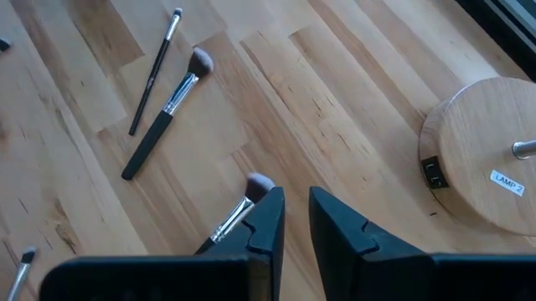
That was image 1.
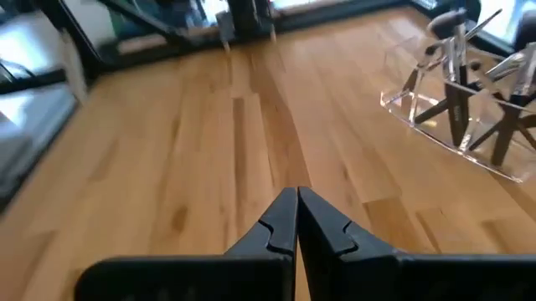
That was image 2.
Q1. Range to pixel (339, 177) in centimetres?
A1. roughly 30.2 centimeters

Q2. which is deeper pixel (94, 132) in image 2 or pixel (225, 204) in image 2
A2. pixel (94, 132) in image 2

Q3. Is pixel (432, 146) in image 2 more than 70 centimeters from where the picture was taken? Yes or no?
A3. no

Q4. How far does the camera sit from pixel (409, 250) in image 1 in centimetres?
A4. roughly 6.0 centimeters

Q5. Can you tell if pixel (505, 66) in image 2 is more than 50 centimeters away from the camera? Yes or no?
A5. no

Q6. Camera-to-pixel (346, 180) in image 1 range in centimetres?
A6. roughly 24.9 centimeters

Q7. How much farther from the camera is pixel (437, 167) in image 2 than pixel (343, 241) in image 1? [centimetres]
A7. 22.3 centimeters

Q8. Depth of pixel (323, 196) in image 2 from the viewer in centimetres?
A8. roughly 28.8 centimeters

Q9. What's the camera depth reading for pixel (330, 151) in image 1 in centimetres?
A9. roughly 25.5 centimeters

